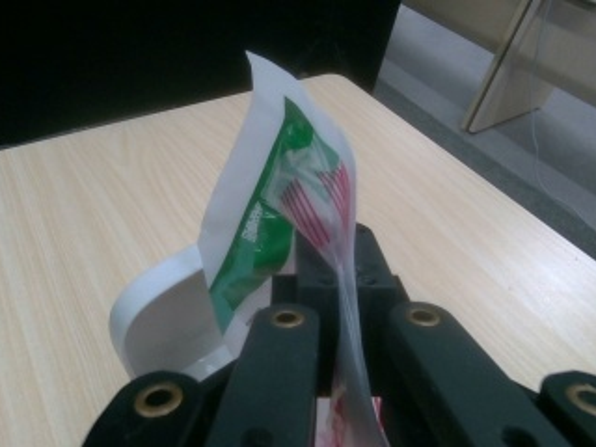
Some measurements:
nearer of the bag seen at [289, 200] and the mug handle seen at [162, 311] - the bag
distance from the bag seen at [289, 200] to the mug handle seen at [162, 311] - 70 mm
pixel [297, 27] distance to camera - 1011 mm
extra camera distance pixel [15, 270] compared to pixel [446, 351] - 264 mm
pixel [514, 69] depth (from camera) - 1491 mm
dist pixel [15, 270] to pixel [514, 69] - 1668 mm
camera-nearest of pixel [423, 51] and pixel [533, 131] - pixel [533, 131]
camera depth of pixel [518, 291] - 375 mm
